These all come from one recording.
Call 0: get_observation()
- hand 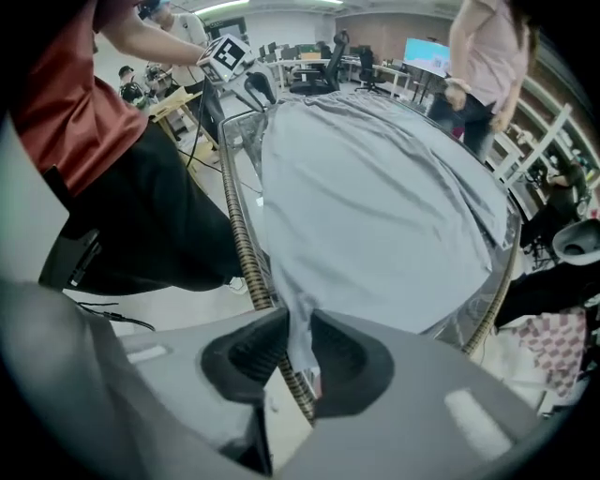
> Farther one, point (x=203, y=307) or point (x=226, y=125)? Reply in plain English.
Probably point (x=203, y=307).
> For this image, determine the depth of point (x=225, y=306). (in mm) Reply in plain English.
That's 752 mm.
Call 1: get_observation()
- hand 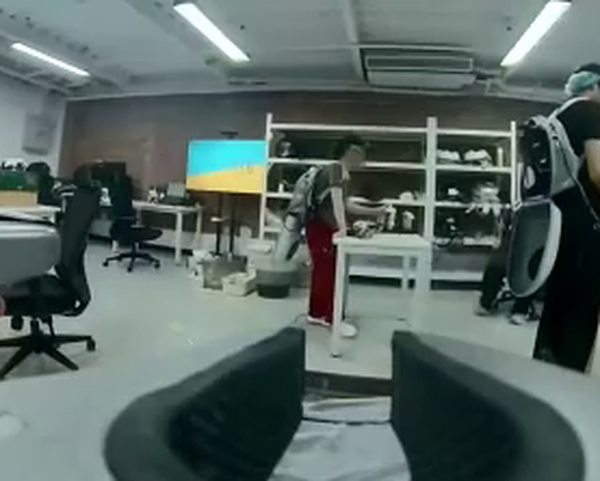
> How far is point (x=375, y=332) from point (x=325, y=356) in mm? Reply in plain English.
It comes to 565 mm.
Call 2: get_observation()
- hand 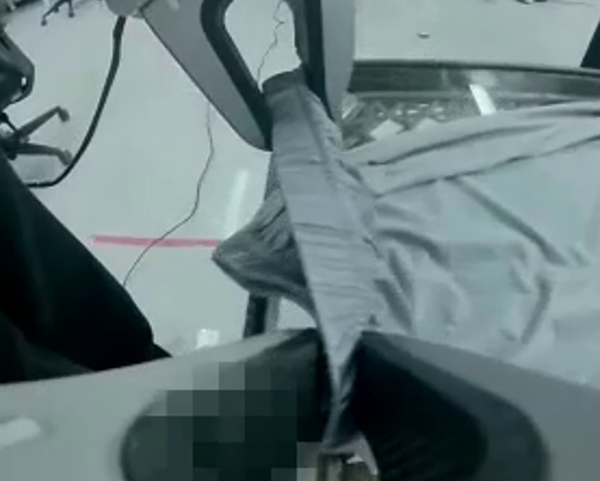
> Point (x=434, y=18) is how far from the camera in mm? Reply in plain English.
Roughly 1640 mm.
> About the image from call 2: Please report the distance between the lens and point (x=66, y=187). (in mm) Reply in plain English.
1242 mm from the camera.
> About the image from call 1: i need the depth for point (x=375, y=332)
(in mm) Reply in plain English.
2546 mm.
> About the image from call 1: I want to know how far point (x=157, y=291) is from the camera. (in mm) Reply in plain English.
That's 3194 mm.
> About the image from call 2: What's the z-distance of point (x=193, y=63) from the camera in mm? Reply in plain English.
Approximately 147 mm.
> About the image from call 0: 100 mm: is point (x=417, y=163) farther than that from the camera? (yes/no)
Yes
